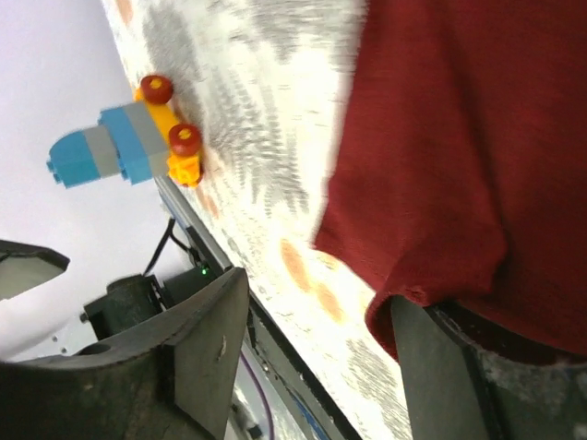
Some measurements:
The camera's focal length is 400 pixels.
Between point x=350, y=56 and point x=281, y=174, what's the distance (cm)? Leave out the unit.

10.3

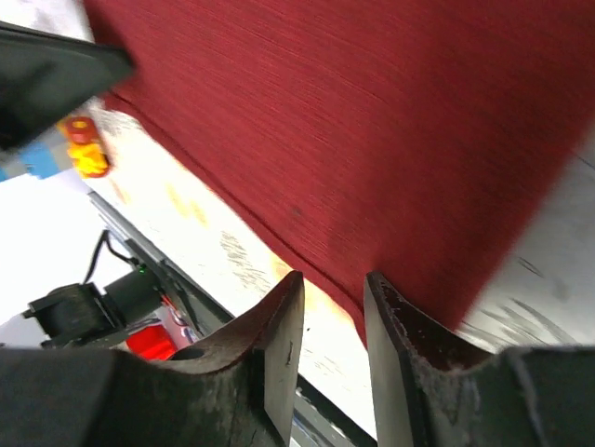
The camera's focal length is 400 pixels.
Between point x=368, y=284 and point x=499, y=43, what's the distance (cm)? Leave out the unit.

7.6

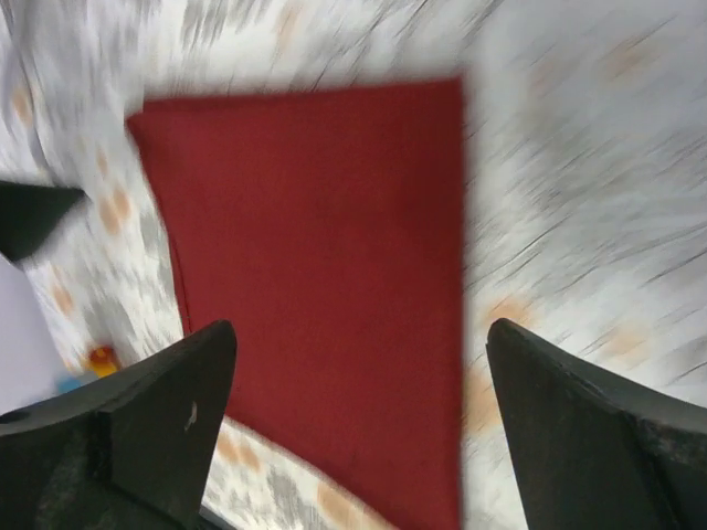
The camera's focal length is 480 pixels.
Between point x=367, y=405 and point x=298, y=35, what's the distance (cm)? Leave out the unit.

20.2

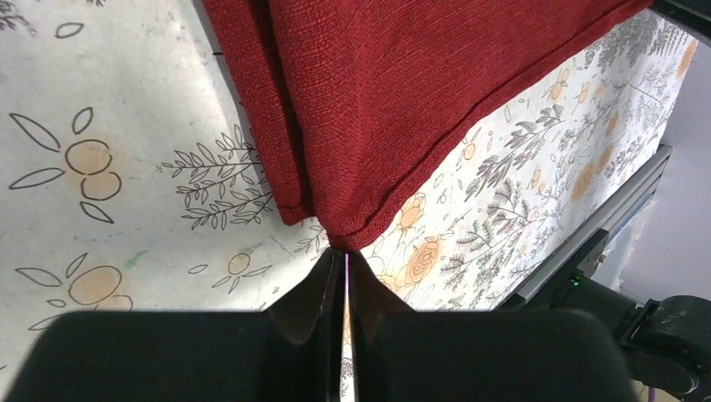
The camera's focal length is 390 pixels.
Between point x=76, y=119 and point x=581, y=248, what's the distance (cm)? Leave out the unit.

46.9

